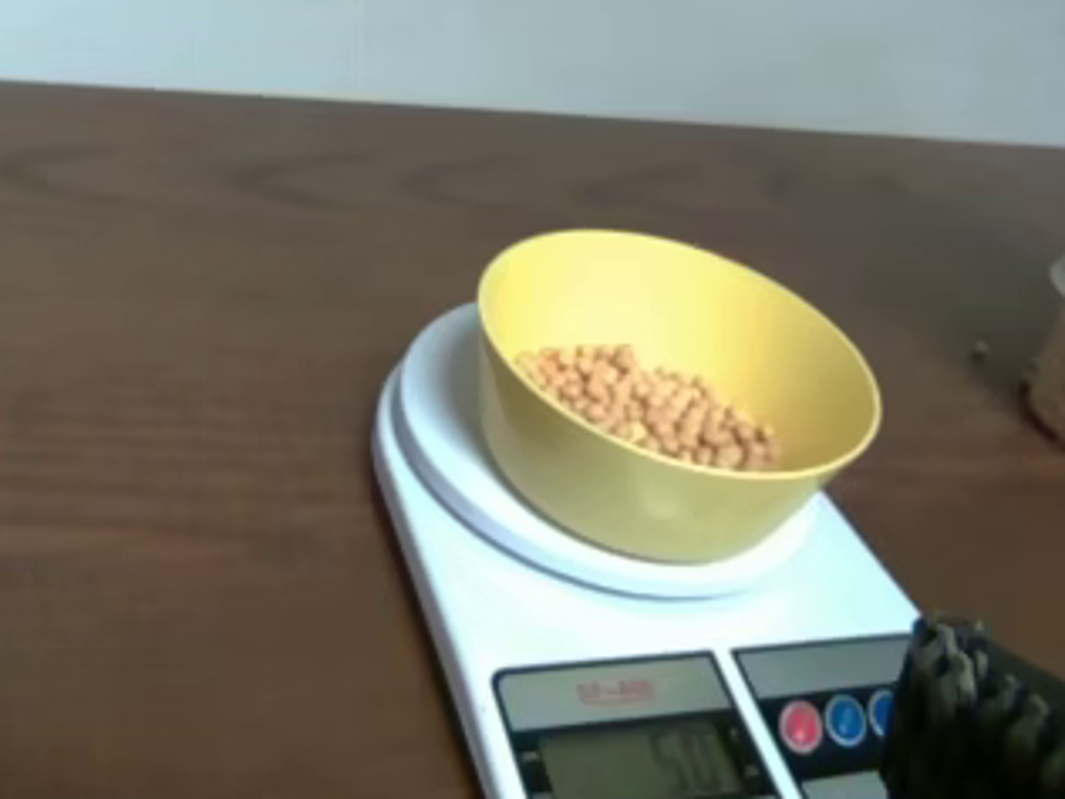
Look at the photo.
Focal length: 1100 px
- Teleop here, how wide is the bowl near (584, 284) so I can set the jaws, in metres?
- About 0.12 m.
- When you look at this picture and think about how far things are from the camera, which would you say is nearer, the scale or the bowl near (584, 284)?
- The scale.
